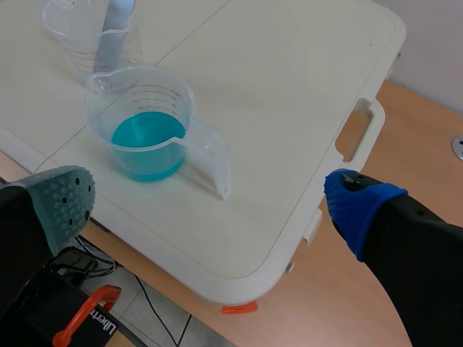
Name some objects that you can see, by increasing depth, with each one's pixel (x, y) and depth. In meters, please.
1. clear plastic measuring cup: [145, 115], 0.308 m
2. clear plastic measuring cup: [116, 22], 0.309 m

